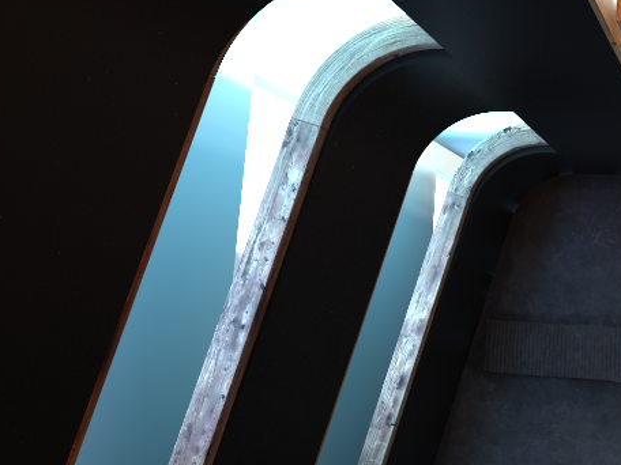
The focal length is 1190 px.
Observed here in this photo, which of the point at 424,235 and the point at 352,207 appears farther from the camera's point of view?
the point at 424,235

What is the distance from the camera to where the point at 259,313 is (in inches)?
247

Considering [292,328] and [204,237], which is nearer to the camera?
[292,328]

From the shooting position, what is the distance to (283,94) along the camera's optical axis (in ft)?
29.6

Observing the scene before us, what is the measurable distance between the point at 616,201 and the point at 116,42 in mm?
7114

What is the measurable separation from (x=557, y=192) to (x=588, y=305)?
102 cm

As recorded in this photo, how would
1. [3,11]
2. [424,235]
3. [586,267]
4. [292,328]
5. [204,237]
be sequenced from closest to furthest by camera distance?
[3,11] < [292,328] < [204,237] < [586,267] < [424,235]

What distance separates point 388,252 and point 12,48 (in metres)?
7.86

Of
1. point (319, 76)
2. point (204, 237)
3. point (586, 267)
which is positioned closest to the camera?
point (319, 76)

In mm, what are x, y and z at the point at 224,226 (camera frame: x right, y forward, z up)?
(-556, 7997, 51)

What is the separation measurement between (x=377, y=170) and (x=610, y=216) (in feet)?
13.3

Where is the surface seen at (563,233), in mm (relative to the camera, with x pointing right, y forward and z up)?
(2246, 10632, -19)

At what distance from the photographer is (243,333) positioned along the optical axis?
20.5ft

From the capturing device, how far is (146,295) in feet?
23.3

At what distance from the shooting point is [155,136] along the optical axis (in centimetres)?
470

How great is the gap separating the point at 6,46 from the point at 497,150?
5984 mm

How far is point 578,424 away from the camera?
34.3 ft

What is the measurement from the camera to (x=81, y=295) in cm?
462

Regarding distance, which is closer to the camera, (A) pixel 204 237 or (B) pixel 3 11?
(B) pixel 3 11

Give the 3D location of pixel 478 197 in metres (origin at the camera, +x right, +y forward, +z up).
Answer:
(1.32, 9.44, 0.27)

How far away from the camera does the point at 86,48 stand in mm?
4091

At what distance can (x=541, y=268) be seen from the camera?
1068cm

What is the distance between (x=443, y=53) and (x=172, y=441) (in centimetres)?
296
